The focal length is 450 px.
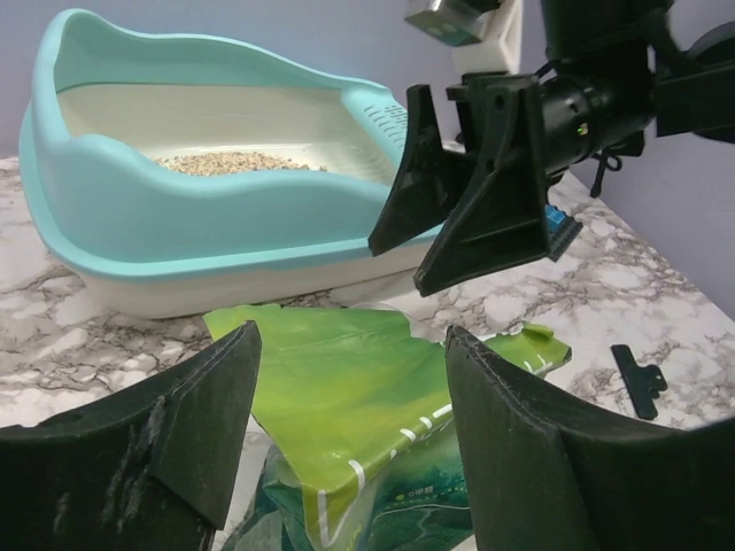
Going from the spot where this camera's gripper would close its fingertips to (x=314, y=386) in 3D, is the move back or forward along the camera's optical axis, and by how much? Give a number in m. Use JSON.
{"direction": "forward", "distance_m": 0.076}

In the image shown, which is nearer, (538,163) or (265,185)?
(538,163)

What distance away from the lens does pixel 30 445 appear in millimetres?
50

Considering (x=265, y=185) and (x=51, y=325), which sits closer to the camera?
(x=265, y=185)

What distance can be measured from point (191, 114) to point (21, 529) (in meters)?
0.62

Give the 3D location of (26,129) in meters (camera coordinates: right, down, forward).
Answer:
(-0.316, -0.139, 0.408)

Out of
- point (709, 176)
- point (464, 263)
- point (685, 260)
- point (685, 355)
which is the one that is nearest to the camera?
point (464, 263)

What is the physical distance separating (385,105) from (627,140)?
401 millimetres

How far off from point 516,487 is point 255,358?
91 mm

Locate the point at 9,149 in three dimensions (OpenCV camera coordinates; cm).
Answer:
(-43.2, -15.7, 53.2)

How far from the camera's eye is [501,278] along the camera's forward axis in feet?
2.01

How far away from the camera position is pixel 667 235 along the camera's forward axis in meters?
0.78

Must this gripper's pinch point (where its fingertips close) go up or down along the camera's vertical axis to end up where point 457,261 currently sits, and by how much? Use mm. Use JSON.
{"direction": "up", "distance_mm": 30}

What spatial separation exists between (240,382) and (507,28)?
0.792ft

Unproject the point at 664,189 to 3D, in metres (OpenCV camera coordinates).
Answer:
(0.514, -0.159, 0.778)

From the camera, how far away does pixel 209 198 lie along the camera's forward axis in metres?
0.35

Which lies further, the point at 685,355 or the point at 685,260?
the point at 685,260

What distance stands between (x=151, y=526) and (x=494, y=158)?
221mm

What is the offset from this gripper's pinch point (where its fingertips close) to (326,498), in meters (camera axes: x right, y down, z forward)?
(-0.011, 0.070, 0.033)

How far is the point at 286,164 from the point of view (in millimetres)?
655

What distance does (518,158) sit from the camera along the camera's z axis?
0.798 feet

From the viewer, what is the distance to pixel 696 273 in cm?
75.3

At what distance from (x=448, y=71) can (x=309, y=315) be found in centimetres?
60.9

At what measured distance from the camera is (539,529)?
7.1cm

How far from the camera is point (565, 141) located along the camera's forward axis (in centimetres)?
27.5

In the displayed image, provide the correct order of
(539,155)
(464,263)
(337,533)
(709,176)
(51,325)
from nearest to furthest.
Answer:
(337,533) → (539,155) → (464,263) → (51,325) → (709,176)

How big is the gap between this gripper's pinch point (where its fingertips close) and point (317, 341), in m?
0.11
